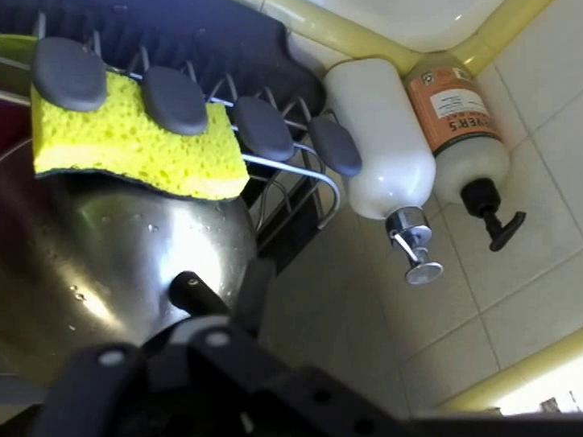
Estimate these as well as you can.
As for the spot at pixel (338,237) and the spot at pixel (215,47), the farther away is the spot at pixel (338,237).
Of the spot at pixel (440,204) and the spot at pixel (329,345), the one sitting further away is the spot at pixel (329,345).
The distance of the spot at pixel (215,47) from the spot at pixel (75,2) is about 0.098 metres.
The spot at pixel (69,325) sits 0.333 metres from the camera.
